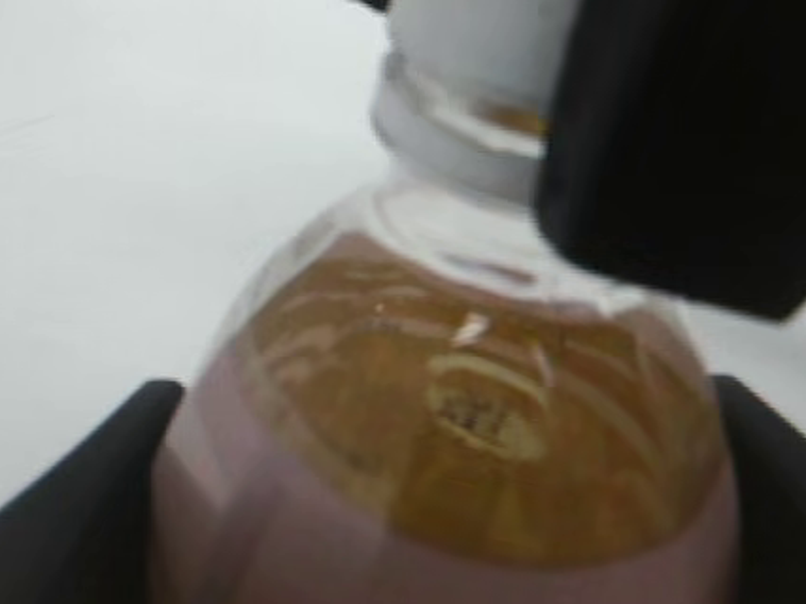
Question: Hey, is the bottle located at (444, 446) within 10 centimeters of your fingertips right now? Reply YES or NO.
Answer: YES.

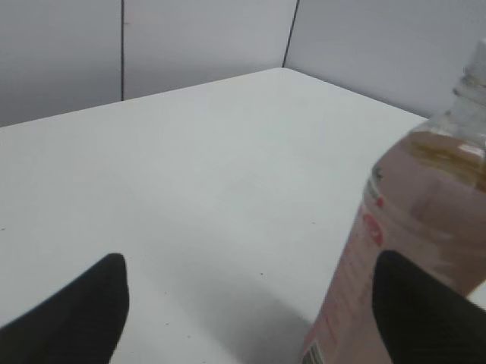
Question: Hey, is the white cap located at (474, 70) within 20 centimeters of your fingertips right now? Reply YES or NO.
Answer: YES.

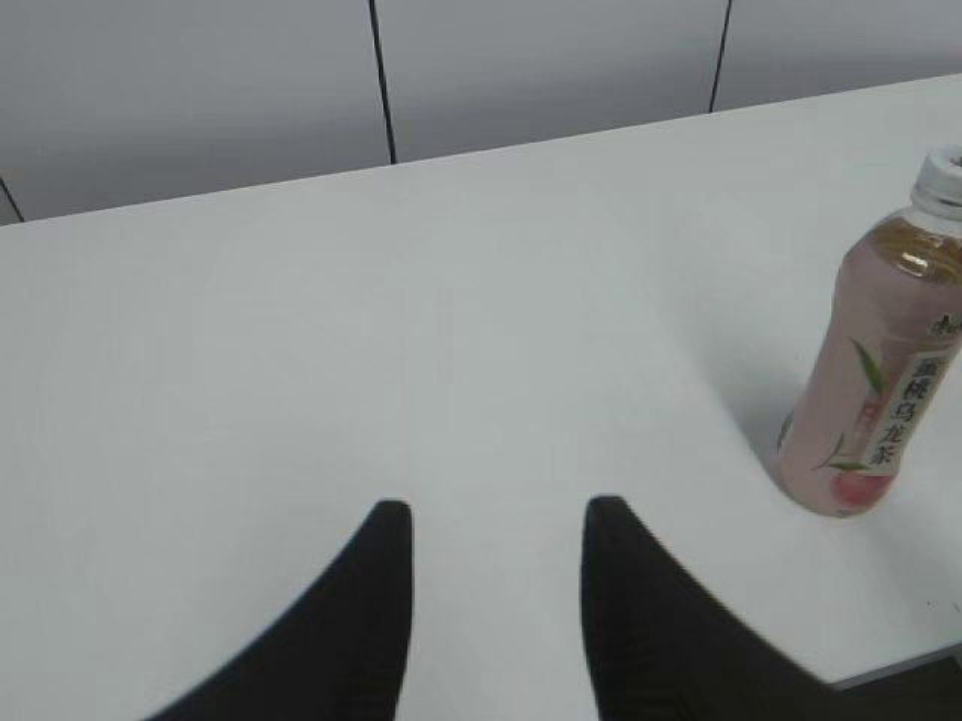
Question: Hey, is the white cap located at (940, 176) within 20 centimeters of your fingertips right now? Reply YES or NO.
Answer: NO.

